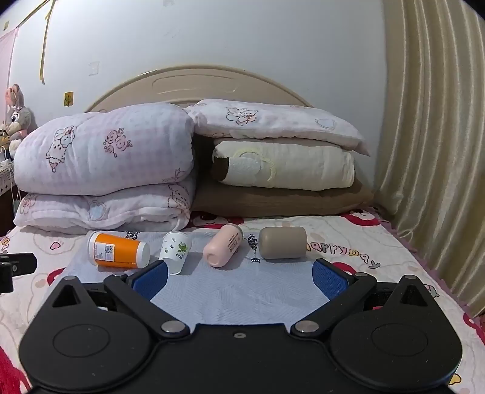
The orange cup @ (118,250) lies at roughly 16.7 in from the camera.
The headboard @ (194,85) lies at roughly 36.0 in from the camera.
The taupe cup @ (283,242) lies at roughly 19.5 in from the camera.
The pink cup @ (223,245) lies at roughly 19.0 in from the camera.
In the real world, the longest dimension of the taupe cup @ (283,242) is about 4.4 in.
